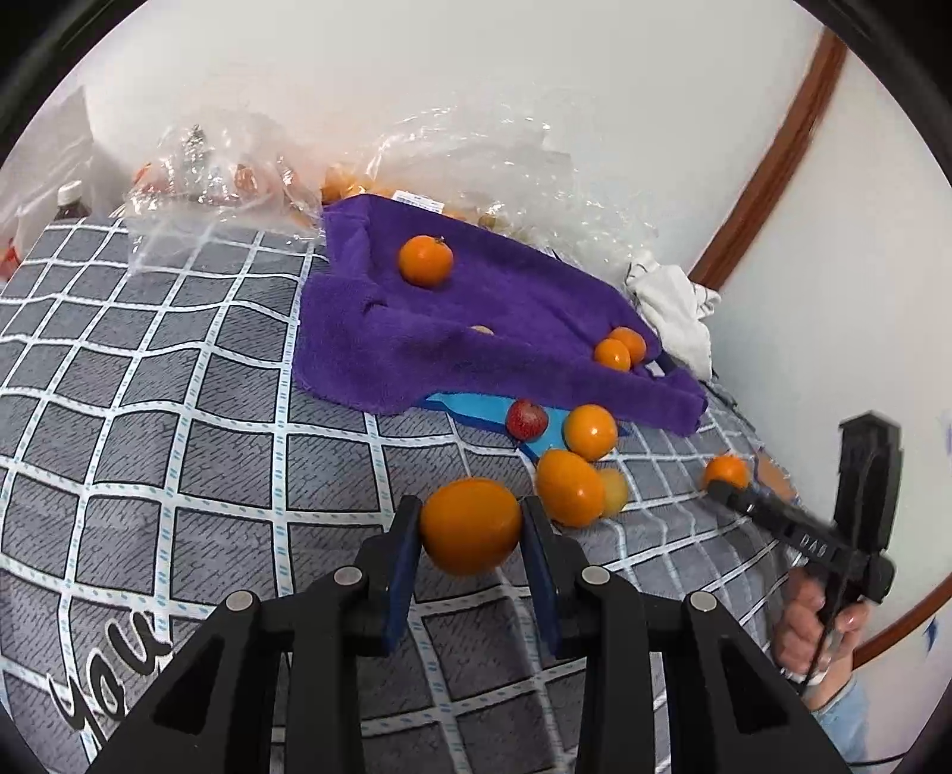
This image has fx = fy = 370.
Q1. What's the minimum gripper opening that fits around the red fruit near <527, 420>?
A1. 2.3 centimetres.

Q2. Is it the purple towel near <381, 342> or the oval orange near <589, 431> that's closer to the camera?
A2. The purple towel.

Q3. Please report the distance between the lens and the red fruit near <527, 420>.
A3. 19.8 centimetres.

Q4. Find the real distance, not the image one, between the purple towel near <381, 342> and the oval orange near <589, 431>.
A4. 12.8 centimetres.

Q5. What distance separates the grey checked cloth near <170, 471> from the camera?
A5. 10.1 centimetres.

